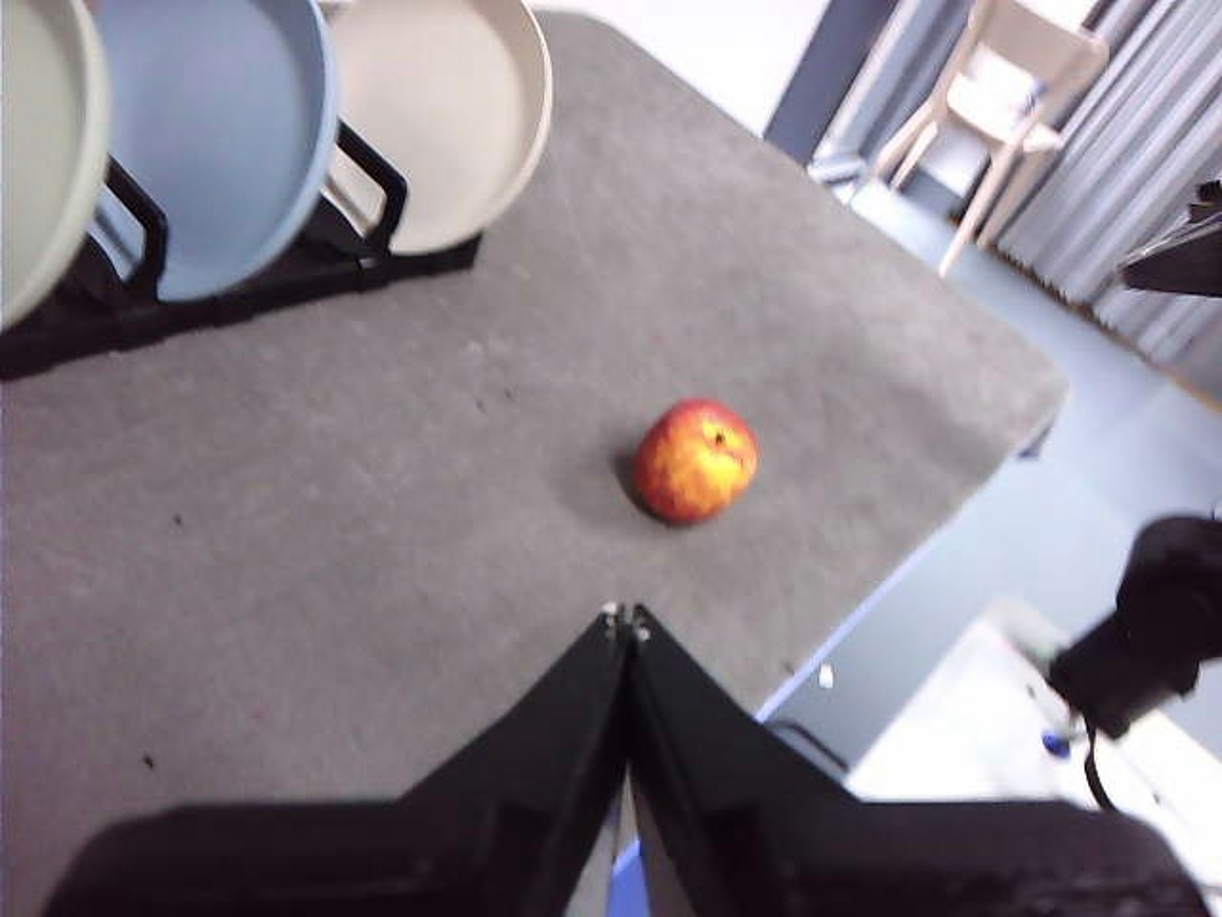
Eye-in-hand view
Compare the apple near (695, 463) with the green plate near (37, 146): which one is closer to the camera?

The green plate.

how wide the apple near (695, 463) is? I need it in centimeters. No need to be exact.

About 8 cm.

